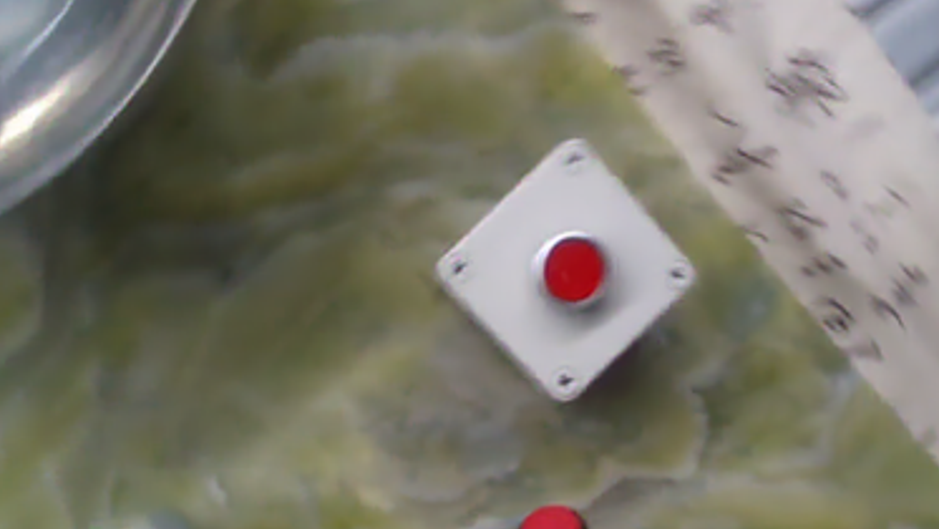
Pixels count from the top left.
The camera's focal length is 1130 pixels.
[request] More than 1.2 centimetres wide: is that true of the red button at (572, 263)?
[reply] yes
